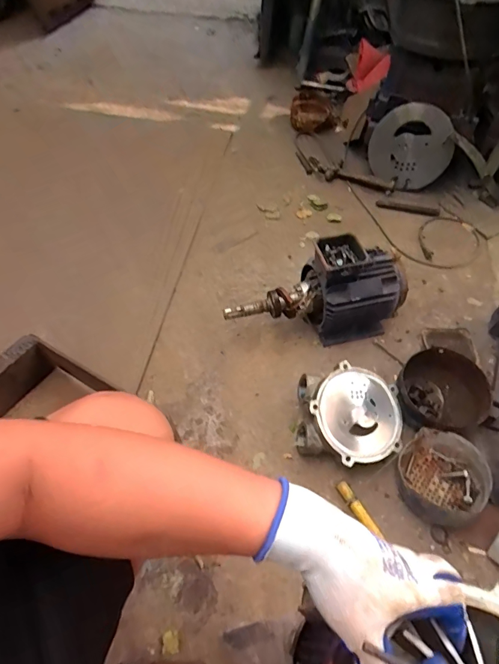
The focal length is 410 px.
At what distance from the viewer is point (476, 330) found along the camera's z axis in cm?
109.2

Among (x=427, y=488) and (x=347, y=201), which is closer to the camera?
(x=427, y=488)

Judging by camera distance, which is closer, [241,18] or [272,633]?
[272,633]

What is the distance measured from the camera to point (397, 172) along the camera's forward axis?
1.399 metres

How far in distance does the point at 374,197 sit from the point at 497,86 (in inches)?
26.63

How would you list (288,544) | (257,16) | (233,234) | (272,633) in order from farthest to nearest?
(257,16)
(233,234)
(272,633)
(288,544)

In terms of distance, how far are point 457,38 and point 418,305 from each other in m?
0.755

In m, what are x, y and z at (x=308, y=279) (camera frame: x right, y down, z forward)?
(0.146, -0.131, 1.014)

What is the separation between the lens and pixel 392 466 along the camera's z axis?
847 mm

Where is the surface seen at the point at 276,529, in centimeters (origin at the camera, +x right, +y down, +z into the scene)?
(2.1, 15.6, 32.2)

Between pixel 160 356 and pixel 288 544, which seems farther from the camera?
pixel 160 356

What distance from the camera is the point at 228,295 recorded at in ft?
3.738

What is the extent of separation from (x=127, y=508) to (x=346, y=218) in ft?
3.988

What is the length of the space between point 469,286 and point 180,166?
972 mm

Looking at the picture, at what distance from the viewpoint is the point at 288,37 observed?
1.790 metres

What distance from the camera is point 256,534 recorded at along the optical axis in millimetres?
320

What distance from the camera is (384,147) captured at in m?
1.384

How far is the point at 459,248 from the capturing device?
1.277 m

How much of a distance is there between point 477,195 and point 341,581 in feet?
4.908

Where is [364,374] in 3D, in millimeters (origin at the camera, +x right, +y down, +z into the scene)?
(251, 94, 893)

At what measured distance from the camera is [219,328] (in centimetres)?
107.4

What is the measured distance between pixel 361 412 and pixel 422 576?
52.8cm

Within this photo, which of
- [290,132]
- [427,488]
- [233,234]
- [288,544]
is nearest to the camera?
[288,544]
